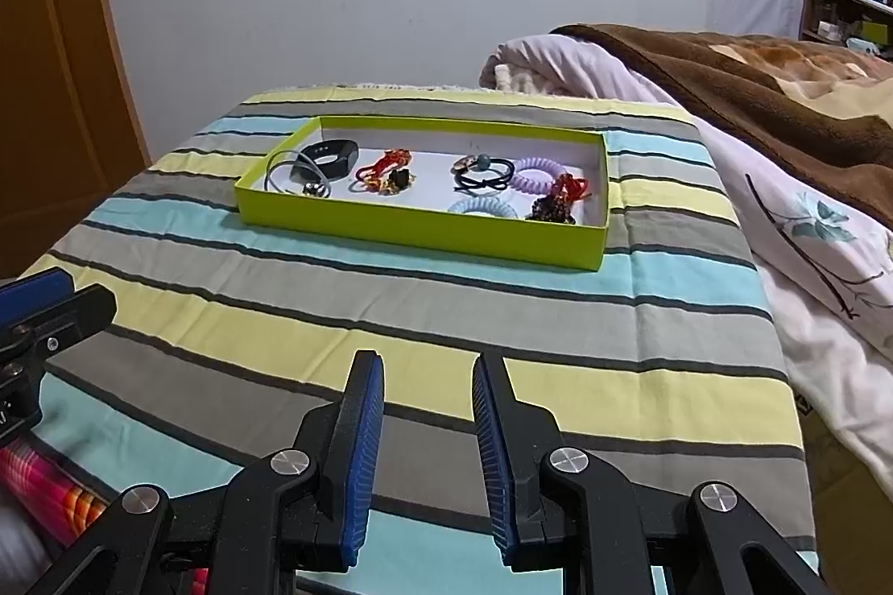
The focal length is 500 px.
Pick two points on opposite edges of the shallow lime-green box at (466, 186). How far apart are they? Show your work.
Actual size ≈ 29.4 cm
Endpoints: (255, 163), (607, 202)
Apparent size = √((607 - 255)² + (202 - 163)²) = 354 px
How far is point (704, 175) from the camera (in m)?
0.404
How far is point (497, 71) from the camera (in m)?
0.865
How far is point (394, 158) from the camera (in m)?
0.436
